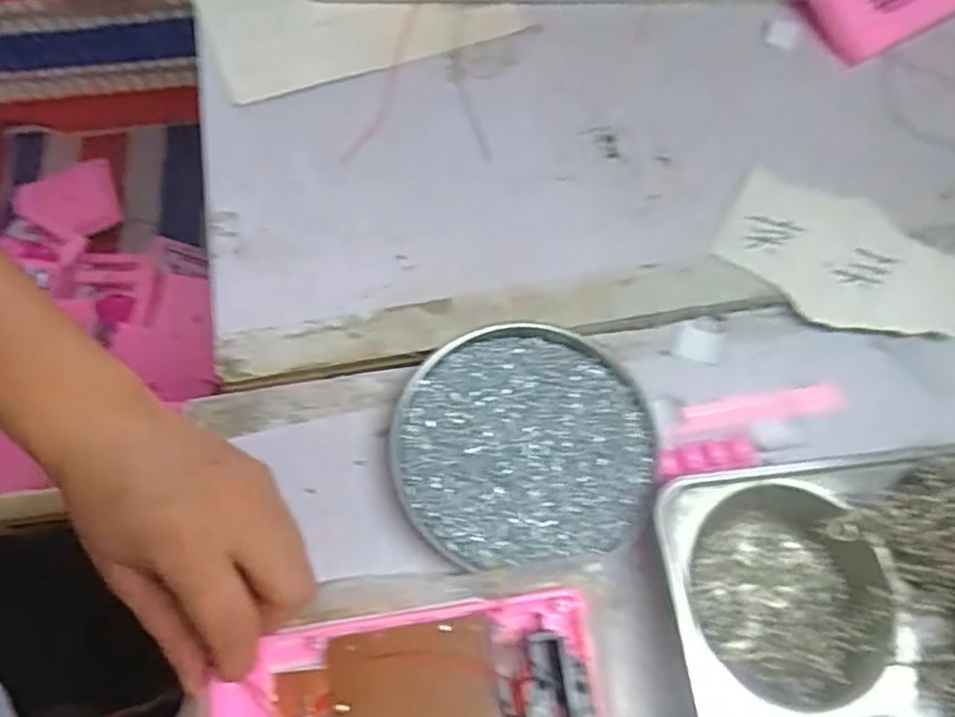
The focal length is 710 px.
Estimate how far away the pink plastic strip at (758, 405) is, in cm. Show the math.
Edges: (675, 422), (842, 393)
True size ~ 9.5 cm
Apparent size = sqrt((842 - 675)**2 + (422 - 393)**2) = 169 px
Distance from the camera = focal length * true size / apparent size = 710 * 9.5 / 169 = 39.9 cm
